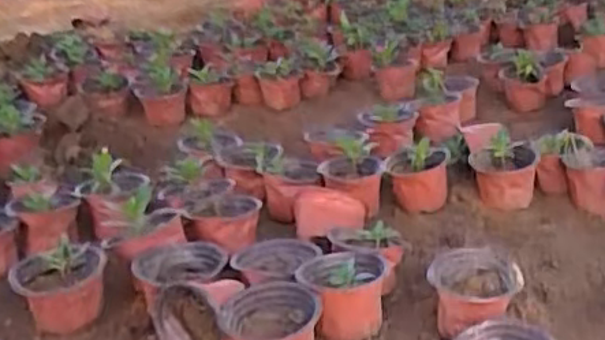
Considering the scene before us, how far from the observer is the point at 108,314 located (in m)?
0.969

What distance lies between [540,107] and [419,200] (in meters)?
0.527

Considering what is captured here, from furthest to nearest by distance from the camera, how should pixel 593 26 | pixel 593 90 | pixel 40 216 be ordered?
pixel 593 26
pixel 593 90
pixel 40 216

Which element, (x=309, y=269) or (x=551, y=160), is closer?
(x=309, y=269)

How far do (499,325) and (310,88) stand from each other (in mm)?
1104

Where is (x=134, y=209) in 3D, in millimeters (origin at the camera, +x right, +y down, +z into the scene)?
(-211, 50, 1032)

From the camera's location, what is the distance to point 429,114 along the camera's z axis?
1.337 m

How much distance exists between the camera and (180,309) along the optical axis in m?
0.868

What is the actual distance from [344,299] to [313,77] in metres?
0.998

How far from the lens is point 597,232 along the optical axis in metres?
0.993

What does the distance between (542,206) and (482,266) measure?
0.285m

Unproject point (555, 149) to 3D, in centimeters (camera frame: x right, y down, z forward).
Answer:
(37.0, -2.9, 110.4)

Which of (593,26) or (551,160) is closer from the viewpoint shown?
(551,160)

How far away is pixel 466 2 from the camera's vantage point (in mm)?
2200

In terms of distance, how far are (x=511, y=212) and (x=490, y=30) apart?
36.57 inches

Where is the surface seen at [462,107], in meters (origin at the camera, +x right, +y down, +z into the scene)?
(0.293, -0.115, 1.397)

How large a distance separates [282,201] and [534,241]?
1.169ft

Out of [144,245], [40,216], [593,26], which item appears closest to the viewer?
[144,245]

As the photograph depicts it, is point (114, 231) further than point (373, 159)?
No

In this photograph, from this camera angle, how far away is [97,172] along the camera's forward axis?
1.162 metres

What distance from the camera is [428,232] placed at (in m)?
1.090

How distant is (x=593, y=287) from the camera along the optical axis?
87.8cm

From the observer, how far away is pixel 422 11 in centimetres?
218.0
